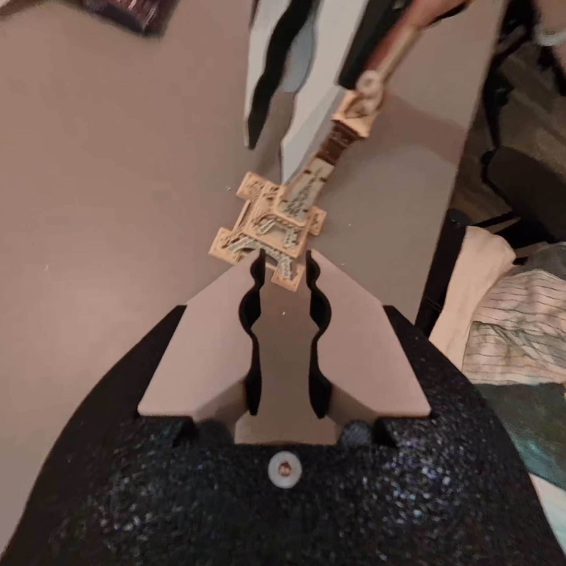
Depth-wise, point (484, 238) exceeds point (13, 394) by 0.211 m.
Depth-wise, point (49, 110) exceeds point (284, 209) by 0.035 m.
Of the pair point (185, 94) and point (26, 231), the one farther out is point (185, 94).
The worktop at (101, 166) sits 0.221 m from the camera.
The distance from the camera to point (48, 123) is 0.214 m.
